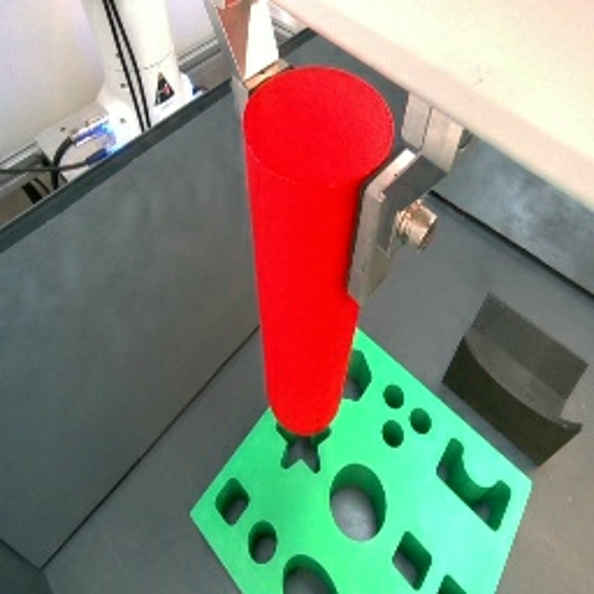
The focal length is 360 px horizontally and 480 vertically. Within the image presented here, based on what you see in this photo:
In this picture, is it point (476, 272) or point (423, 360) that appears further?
point (476, 272)

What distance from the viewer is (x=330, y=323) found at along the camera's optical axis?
0.518 feet

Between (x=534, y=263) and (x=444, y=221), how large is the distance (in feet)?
0.44

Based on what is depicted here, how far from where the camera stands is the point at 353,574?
30.6 centimetres

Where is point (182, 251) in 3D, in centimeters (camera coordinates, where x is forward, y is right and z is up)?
(42.5, -12.6, 4.2)

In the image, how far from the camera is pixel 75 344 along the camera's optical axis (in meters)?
0.36

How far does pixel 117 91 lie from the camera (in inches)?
21.20

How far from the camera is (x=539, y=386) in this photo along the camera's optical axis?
0.43 metres

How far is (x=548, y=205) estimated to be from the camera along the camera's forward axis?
1.694ft

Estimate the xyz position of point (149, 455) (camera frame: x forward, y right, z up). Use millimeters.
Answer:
(407, -158, -132)

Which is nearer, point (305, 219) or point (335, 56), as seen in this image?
point (305, 219)

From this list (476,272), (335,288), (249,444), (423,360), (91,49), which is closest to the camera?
(335,288)

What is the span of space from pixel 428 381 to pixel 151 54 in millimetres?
502

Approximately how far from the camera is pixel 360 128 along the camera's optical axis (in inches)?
4.89

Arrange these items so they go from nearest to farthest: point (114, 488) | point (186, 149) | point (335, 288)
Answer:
point (335, 288)
point (114, 488)
point (186, 149)

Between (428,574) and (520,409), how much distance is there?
0.17 m

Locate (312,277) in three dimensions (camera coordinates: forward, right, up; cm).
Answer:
(13.7, 0.8, 0.6)

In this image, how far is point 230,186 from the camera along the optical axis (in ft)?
1.50

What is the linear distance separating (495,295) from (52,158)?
699mm

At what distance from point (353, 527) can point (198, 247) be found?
0.29 metres

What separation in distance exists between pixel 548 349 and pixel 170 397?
1.469 ft

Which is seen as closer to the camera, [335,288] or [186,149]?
[335,288]

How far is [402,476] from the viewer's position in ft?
1.12
